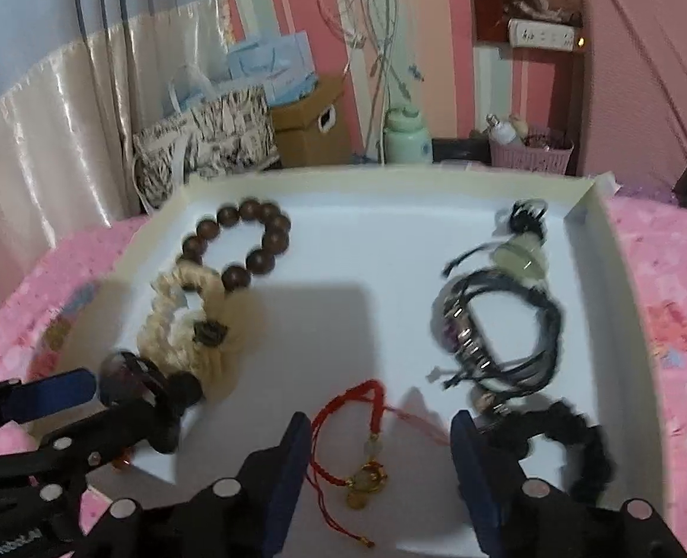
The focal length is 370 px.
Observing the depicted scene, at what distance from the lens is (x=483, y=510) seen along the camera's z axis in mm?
68

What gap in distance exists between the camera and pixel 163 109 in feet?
2.021

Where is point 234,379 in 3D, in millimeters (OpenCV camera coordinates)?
(-61, 54, 189)

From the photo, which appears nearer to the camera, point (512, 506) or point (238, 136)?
point (512, 506)

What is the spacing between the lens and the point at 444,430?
147mm

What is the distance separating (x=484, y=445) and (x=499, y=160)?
0.812 metres

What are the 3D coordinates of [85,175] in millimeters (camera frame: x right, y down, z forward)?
(-362, -156, 404)

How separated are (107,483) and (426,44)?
90.2 cm

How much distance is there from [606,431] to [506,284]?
0.308 feet

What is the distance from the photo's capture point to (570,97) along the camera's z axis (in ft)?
2.223

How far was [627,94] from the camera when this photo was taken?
1.677 ft

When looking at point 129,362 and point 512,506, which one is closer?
point 512,506

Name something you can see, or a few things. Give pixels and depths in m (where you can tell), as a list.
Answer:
- pale jade pendant (520, 254): 0.193 m
- cardboard box (312, 124): 0.681 m
- red string bracelet (357, 477)
- black scrunchie (585, 456): 0.109 m

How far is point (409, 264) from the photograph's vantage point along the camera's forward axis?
0.722 feet

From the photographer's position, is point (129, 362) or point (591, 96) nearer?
point (129, 362)

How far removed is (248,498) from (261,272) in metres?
0.173

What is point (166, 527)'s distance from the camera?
63mm

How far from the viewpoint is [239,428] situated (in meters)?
0.168
